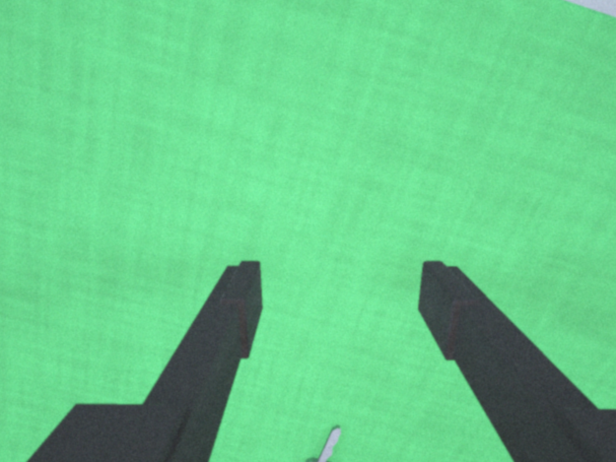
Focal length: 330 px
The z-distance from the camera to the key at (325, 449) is 213 mm.
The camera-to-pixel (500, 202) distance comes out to 163 mm.
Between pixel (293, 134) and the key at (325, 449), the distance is 195 mm.
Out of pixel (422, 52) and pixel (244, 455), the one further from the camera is pixel (244, 455).
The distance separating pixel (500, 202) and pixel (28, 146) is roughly 231 mm.
